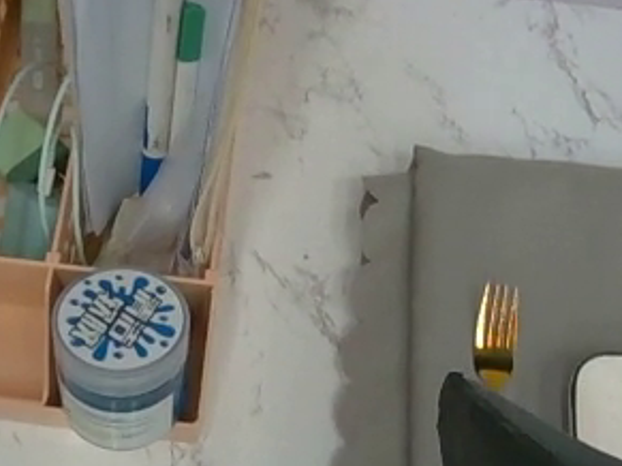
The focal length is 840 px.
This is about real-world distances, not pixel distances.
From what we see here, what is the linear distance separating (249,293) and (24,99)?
18.6 centimetres

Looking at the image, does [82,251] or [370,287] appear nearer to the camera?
[82,251]

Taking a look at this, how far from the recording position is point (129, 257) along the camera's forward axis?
1.415 feet

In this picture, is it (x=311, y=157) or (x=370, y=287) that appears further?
(x=311, y=157)

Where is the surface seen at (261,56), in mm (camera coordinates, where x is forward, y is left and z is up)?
(582, 35, 120)

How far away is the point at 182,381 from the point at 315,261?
14.9cm

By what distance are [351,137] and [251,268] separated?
11.6 cm

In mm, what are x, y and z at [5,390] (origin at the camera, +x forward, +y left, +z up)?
(430, 165, -84)

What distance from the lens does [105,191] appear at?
1.513 feet

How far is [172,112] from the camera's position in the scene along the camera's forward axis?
0.48 m

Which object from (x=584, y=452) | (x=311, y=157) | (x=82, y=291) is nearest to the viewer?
(x=584, y=452)

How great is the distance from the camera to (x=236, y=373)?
481mm

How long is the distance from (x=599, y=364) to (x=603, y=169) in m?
0.14

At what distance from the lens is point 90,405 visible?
0.38 meters

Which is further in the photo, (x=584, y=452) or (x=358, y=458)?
(x=358, y=458)

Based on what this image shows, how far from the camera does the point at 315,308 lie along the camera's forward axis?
50.6cm

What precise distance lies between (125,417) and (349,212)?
21.5cm

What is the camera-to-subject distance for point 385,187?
0.53 m

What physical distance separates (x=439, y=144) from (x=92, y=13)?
254 millimetres

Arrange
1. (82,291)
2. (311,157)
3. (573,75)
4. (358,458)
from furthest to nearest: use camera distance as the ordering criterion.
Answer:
(573,75) > (311,157) > (358,458) > (82,291)

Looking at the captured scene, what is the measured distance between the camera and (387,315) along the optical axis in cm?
50.5

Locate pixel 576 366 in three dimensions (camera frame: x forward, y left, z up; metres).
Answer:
(0.504, -0.153, -0.079)

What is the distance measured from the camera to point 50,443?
0.45 metres
